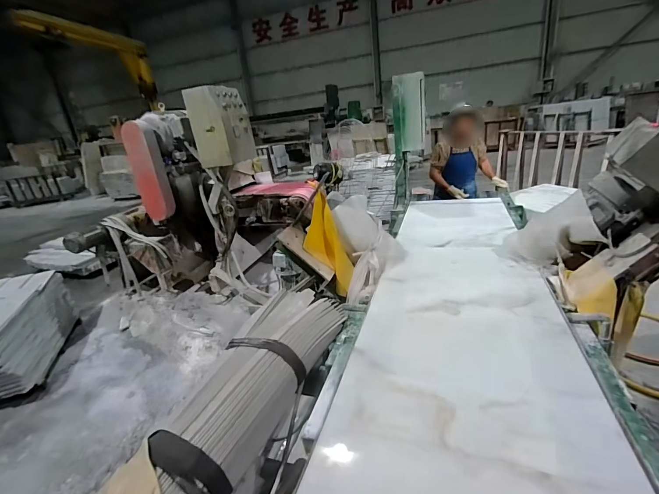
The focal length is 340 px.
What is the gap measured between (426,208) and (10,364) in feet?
8.627

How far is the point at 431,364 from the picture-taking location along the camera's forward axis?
0.931 m

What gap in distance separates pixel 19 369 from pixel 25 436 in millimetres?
428

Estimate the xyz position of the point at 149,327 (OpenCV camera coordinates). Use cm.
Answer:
(-136.1, 61.1, 259.3)

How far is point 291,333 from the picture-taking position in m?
1.173

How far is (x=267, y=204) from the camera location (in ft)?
9.522

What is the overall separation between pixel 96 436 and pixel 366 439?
5.667 ft

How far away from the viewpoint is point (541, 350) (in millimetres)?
908

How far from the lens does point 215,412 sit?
3.119ft

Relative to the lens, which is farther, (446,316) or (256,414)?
(446,316)

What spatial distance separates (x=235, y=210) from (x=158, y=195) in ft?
1.862

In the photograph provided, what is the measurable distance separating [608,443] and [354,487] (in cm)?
51.2

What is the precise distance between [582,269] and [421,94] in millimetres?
1553

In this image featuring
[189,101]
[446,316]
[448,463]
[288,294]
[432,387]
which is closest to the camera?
[448,463]

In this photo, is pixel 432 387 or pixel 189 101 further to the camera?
pixel 189 101

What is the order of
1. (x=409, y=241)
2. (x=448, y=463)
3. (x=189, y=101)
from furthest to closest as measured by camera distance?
(x=189, y=101) → (x=409, y=241) → (x=448, y=463)

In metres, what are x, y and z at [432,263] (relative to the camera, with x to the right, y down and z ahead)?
(0.463, 0.076, 1.539)

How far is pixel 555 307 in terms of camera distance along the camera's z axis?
1088 millimetres

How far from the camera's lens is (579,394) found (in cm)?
77.4

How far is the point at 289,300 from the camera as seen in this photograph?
136.3cm

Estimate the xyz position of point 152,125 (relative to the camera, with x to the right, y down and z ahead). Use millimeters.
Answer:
(-1286, -884, 2494)

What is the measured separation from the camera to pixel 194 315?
2721mm

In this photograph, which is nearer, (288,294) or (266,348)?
(266,348)
